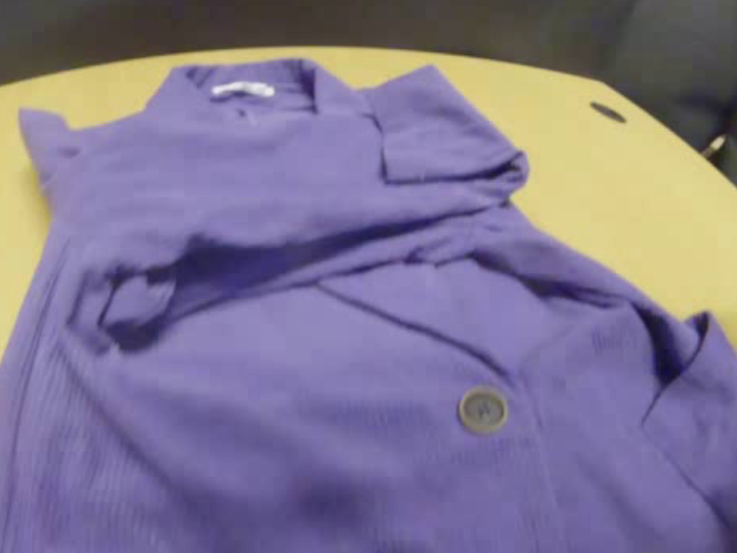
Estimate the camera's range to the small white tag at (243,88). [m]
approximately 0.430 meters

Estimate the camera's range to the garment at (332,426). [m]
approximately 0.209 meters

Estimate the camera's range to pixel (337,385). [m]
approximately 0.226 meters

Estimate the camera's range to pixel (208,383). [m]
approximately 0.209 meters

